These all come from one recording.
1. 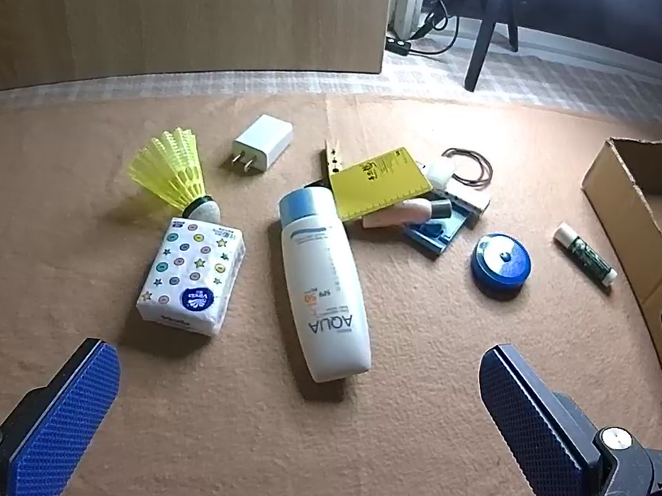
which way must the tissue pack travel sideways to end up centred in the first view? Right.
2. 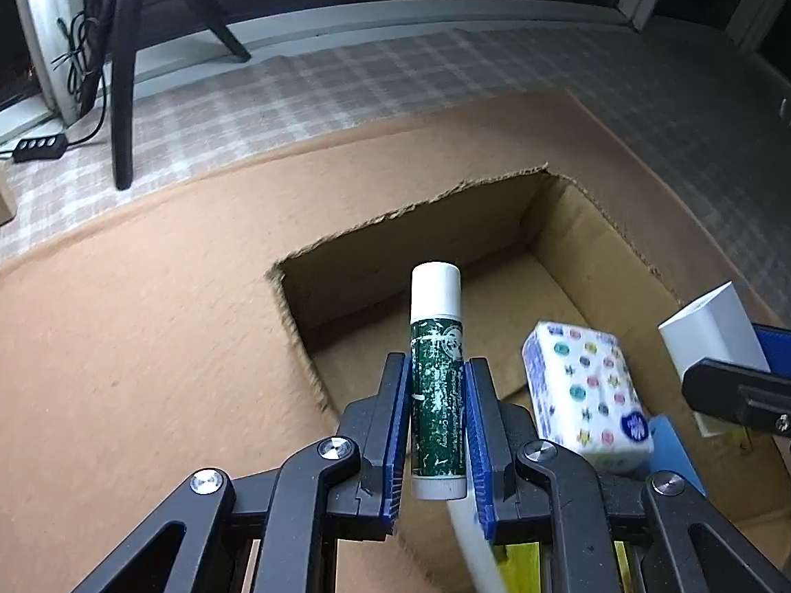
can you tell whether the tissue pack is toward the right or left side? Right.
